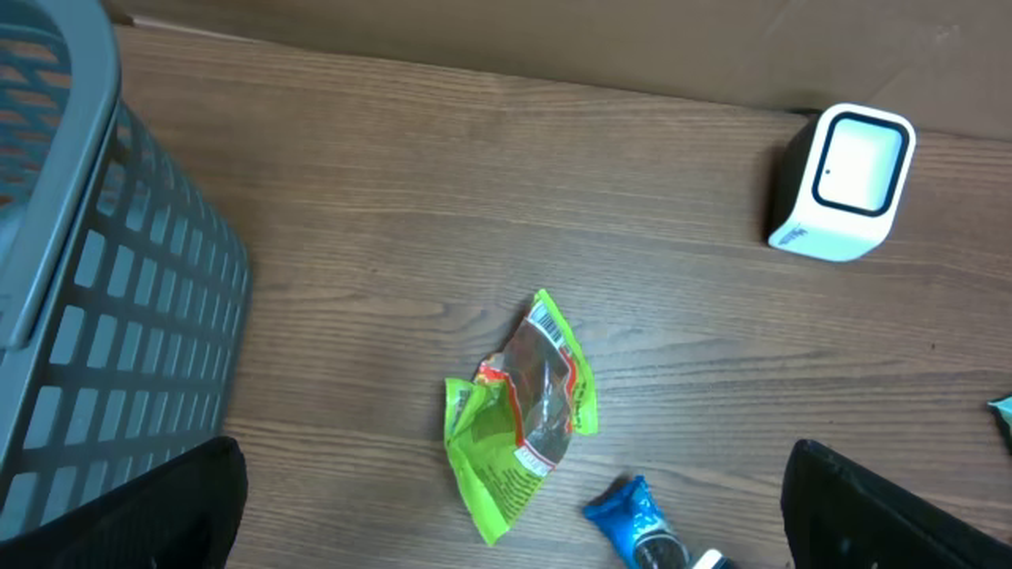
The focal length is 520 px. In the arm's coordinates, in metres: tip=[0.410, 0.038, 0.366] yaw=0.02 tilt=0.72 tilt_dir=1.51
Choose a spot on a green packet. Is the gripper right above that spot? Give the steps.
Green packet: at (517, 411)
Spot straight below the gripper: (476, 434)
Gap right in the picture ≈ 0.032 m
Gap up in the picture ≈ 0.018 m
Picture right, in the arm's axes = (cos(yaw), sin(yaw)) = (cos(0.02), sin(0.02)) = (1.000, 0.020)
Picture up, in the arm's axes = (-sin(yaw), cos(yaw)) = (-0.020, 1.000)
Move = gap right × picture right + gap up × picture up = 0.032 × (1.000, 0.020) + 0.018 × (-0.020, 1.000) = (0.032, 0.019) m
Target = tip + move = (0.410, 0.038) + (0.032, 0.019) = (0.442, 0.057) m
Distance to move = √(0.032² + 0.019²) = 0.037 m
Lined up (within 0.02 m)? 0.037 ≥ 0.02, so no
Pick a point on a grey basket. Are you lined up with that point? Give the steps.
Grey basket: at (124, 269)
Spot straight below the gripper: (476, 434)
Gap right in the picture ≈ -0.194 m
Gap up in the picture ≈ 0.086 m
Picture right, in the arm's axes = (cos(yaw), sin(yaw)) = (cos(0.02), sin(0.02)) = (1.000, 0.020)
Picture up, in the arm's axes = (-sin(yaw), cos(yaw)) = (-0.020, 1.000)
Move = gap right × picture right + gap up × picture up = -0.194 × (1.000, 0.020) + 0.086 × (-0.020, 1.000) = (-0.196, 0.082) m
Target = tip + move = (0.410, 0.038) + (-0.196, 0.082) = (0.214, 0.120) m
Distance to move = √((-0.196)² + 0.082²) = 0.212 m
Lined up (within 0.02 m)? 0.212 ≥ 0.02, so no
